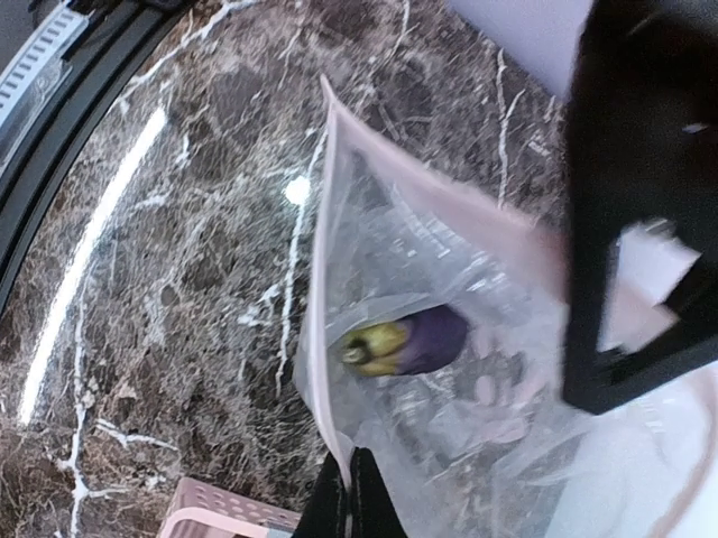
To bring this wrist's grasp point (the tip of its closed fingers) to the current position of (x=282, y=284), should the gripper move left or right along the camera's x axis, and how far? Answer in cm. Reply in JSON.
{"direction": "left", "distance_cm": 5.6}

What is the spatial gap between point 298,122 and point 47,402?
0.329m

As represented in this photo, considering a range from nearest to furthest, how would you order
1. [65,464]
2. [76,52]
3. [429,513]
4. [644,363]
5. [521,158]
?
[644,363] < [65,464] < [76,52] < [429,513] < [521,158]

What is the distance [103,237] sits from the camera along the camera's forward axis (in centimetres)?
26.2

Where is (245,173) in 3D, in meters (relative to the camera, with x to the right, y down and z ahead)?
(-0.089, -0.083, 0.314)

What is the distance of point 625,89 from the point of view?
1.57 inches

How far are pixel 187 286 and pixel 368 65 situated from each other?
0.958 feet

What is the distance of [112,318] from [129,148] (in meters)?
0.140

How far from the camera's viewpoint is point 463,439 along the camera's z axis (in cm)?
37.2

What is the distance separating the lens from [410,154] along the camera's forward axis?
1.260 feet

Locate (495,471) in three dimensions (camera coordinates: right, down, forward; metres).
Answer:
(0.172, 0.237, 0.387)

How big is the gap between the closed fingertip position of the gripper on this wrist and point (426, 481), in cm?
32.0

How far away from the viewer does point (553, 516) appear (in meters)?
0.418

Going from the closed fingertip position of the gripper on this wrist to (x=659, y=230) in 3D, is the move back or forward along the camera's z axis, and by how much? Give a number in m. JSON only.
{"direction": "back", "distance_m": 0.044}

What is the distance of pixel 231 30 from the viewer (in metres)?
0.318

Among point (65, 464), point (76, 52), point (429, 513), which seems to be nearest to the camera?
point (65, 464)

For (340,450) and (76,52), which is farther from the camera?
(76,52)

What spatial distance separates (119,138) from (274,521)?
32.9 centimetres

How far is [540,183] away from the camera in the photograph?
468mm

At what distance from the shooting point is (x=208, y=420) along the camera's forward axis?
28.1 cm

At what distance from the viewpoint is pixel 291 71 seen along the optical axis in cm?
34.0

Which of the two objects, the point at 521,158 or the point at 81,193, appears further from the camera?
the point at 521,158

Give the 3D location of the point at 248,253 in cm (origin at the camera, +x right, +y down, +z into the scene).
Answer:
(-8.2, -1.3, 30.9)

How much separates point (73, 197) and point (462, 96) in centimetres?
43.2

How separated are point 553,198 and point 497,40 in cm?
25.2

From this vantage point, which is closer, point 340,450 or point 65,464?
point 340,450

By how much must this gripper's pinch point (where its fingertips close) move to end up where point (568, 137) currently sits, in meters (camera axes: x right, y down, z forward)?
(0.034, -0.072, -0.043)
